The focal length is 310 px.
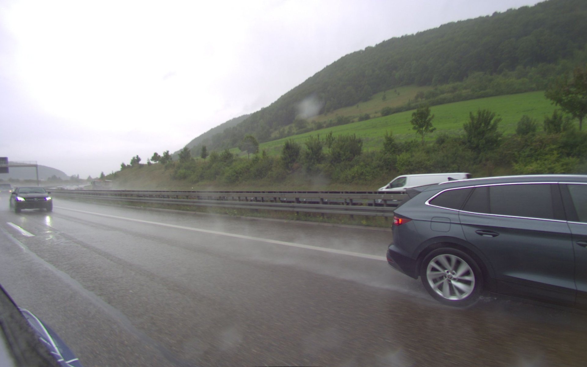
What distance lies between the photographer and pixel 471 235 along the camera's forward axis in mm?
3587

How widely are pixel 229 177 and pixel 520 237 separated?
5340 centimetres

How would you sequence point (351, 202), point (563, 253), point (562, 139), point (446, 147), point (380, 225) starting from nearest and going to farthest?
point (563, 253), point (380, 225), point (351, 202), point (562, 139), point (446, 147)

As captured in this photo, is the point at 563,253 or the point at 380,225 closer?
the point at 563,253

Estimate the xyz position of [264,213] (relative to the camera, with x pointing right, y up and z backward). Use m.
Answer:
(-1.17, -1.46, -14.58)

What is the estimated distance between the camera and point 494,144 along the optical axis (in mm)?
30966

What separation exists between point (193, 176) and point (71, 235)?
59887 mm

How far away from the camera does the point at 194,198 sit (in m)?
20.0

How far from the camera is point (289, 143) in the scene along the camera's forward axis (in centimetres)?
4836

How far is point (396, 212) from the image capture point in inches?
168

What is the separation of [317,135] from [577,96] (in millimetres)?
27549

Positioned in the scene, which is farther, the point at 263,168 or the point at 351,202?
the point at 263,168

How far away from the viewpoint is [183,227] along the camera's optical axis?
11.5 meters

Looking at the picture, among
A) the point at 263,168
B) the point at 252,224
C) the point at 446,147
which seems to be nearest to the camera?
the point at 252,224

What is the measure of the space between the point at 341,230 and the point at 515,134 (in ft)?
94.5

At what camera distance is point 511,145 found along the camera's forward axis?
29399 millimetres

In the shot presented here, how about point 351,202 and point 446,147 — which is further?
point 446,147

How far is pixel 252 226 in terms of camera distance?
1469 centimetres

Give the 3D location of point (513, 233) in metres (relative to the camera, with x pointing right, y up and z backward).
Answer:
(2.43, -0.54, -3.30)

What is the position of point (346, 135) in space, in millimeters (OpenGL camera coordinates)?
(8650, 6820, -45841)

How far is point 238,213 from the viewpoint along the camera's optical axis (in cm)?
1532

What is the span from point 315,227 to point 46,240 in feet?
28.3

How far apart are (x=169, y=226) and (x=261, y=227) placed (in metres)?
4.10
